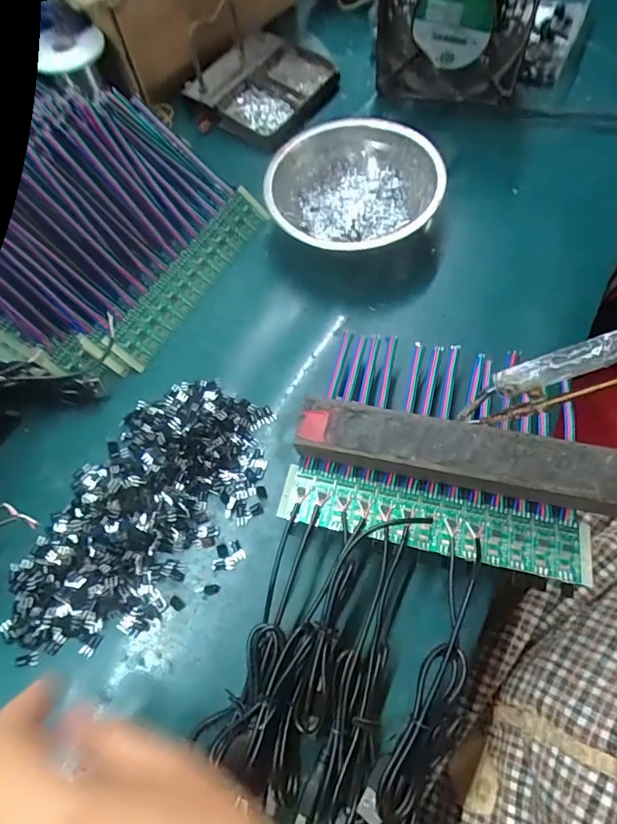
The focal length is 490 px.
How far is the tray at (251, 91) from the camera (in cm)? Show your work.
Opposite edges: (228, 132), (310, 50)
Real size ≈ 10.5 cm
Size in pixels = √((310 − 228)² + (132 − 50)²) = 116 px
Depth = focal length × real size ÷ size in pixels = 490 × 10.5 ÷ 116 = 44.4 cm
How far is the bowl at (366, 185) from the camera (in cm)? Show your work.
Opposite edges: (262, 184), (446, 184)
Real size ≈ 13.6 cm
Size in pixels = 446 − 262 = 184 px
Depth = focal length × real size ÷ size in pixels = 490 × 13.6 ÷ 184 = 36.2 cm
